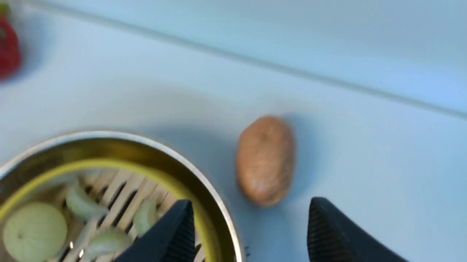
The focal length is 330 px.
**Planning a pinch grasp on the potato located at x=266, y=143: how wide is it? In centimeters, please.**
Just about 6.3 centimeters.

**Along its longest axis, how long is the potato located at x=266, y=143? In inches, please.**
It's 4.0 inches long.

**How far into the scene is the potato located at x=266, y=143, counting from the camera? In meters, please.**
It's about 0.343 meters away.

